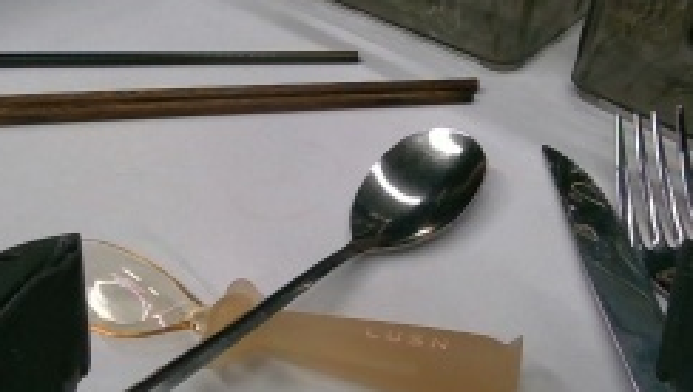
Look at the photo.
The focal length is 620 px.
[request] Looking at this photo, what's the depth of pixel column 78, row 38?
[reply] Close to 293mm.
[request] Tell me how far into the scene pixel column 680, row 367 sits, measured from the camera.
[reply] Somewhere near 83mm.
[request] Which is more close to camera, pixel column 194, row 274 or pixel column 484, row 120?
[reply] That's pixel column 194, row 274.
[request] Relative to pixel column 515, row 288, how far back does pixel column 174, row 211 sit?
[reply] By about 30mm.
